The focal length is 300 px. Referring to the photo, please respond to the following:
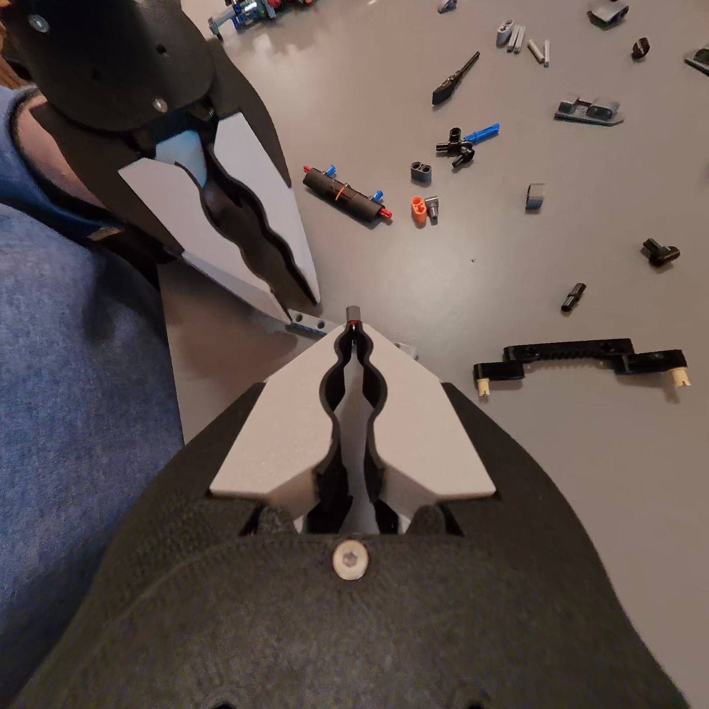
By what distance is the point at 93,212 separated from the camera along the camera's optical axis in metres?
0.216

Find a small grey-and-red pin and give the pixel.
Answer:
(352, 314)

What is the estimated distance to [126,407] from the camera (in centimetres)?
18.4

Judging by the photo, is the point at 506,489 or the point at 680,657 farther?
the point at 680,657

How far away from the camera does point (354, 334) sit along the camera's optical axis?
140 millimetres

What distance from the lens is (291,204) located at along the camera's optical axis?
16.6cm

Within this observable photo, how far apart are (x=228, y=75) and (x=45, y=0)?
0.217 feet

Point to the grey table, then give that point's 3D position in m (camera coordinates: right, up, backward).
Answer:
[422, 287], at (0.042, 0.041, -0.182)

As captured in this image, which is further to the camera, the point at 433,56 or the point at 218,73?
the point at 433,56

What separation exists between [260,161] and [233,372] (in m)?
0.122

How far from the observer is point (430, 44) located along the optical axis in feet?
0.826

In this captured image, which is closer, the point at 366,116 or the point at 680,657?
the point at 680,657

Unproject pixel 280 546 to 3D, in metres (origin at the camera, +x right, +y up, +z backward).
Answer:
(-0.013, -0.033, -0.051)

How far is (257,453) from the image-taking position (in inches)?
2.81

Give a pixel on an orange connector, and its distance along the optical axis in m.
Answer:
(417, 209), 0.192 m

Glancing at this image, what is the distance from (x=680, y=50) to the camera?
19.4 centimetres

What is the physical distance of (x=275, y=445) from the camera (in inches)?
2.89

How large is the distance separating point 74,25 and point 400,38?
0.256m

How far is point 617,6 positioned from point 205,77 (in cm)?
28.7

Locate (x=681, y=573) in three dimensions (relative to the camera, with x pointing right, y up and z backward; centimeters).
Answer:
(12.8, -8.6, -11.7)
